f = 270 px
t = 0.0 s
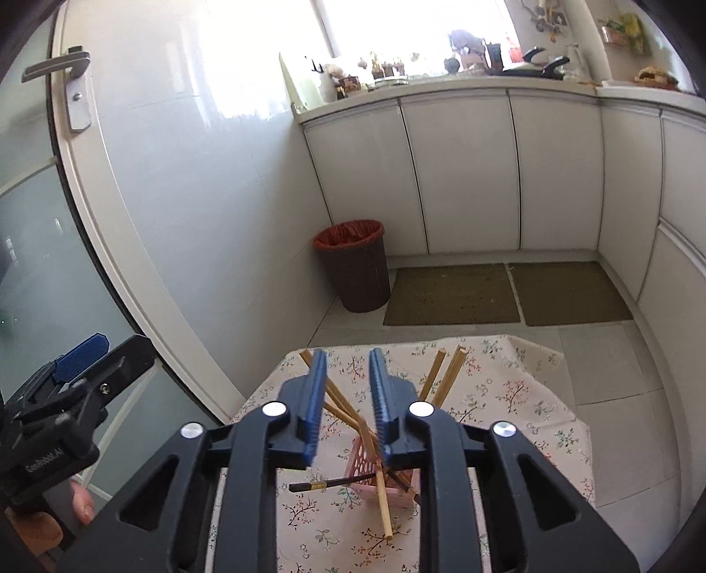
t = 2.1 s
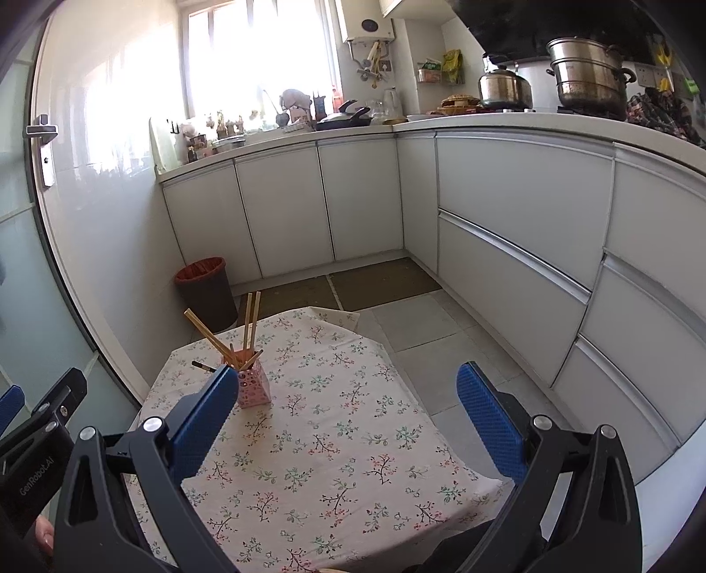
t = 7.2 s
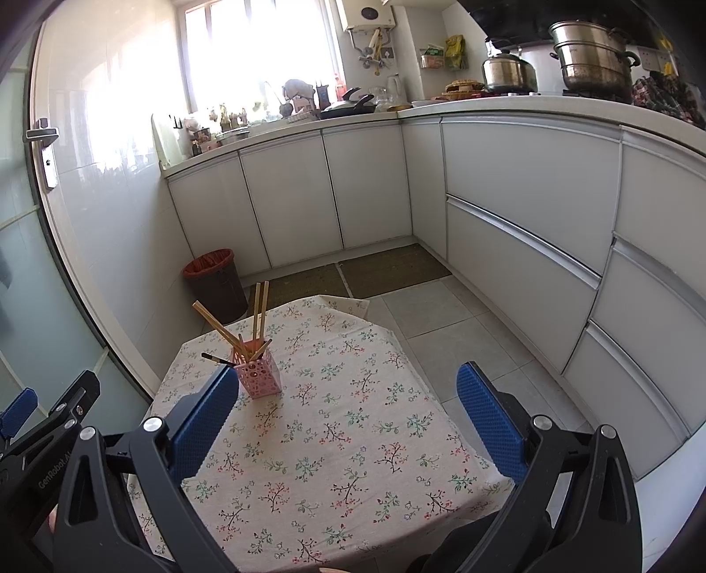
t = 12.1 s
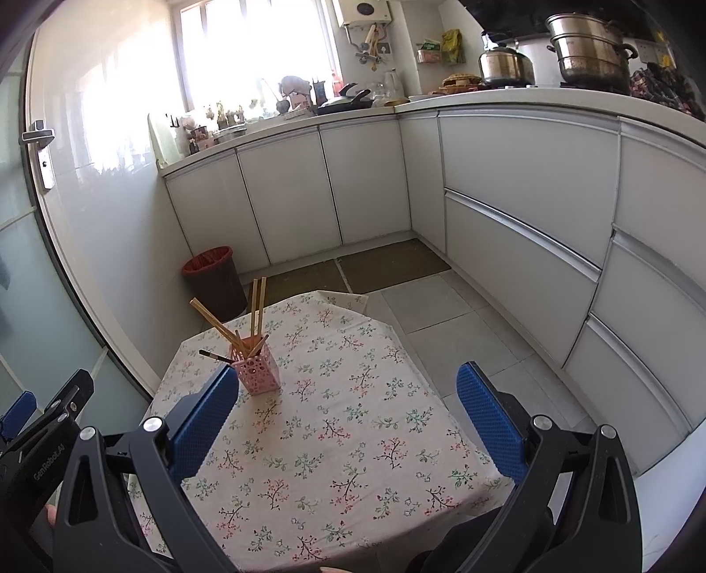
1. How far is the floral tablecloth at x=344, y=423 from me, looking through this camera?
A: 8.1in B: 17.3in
B
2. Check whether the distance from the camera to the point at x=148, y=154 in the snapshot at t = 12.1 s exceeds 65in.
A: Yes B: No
B
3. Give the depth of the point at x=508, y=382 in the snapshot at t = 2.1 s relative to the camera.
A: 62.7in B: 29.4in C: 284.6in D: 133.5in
B
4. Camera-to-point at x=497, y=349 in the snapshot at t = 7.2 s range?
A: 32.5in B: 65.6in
A
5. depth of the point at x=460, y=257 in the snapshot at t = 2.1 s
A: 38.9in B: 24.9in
A
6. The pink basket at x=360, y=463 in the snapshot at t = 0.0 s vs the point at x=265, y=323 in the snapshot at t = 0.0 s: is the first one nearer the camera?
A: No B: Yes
B
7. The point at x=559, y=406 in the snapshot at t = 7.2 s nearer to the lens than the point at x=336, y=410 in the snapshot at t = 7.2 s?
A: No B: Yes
A
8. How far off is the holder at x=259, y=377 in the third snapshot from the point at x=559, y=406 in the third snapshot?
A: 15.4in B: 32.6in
B
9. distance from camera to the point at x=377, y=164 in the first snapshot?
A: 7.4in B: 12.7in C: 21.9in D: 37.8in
D
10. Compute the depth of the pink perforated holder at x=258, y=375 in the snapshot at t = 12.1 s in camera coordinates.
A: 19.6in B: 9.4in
A
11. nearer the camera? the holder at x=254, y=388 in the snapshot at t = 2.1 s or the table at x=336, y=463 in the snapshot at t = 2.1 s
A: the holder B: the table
B
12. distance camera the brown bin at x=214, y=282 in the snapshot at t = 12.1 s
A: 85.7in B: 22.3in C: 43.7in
C
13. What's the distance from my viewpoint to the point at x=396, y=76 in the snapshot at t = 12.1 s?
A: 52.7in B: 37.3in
A
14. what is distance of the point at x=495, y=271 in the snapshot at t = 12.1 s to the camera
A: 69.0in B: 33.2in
B
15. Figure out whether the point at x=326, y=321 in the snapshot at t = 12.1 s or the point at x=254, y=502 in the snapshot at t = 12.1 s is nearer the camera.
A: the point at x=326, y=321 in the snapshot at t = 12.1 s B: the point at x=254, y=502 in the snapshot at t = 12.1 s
B
